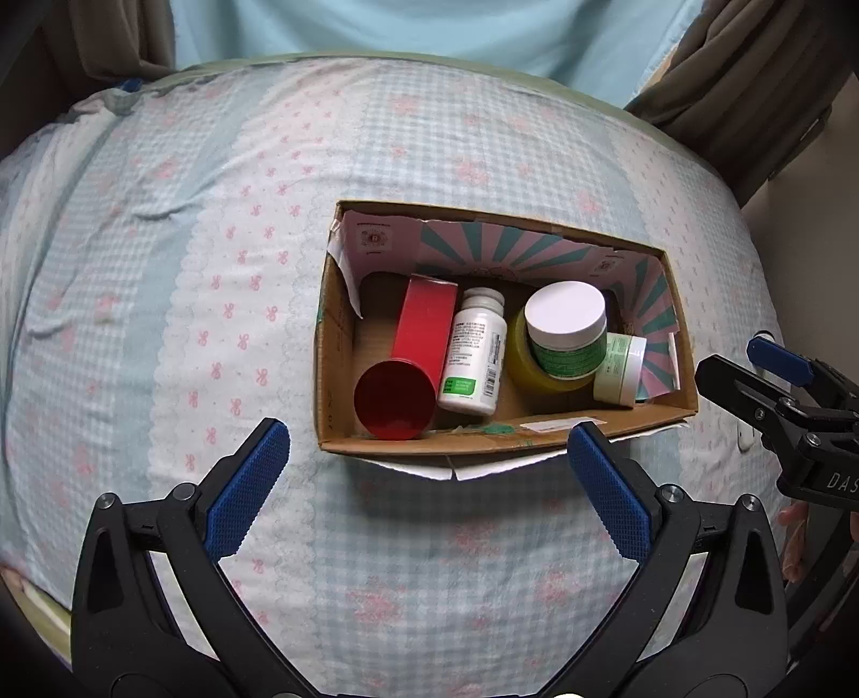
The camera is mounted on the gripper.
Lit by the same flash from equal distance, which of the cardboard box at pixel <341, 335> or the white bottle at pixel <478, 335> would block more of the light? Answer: the cardboard box
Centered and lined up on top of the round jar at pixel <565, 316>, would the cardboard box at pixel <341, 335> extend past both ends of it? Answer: yes
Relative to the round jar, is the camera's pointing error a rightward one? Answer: no
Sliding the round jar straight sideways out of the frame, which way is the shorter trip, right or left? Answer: right
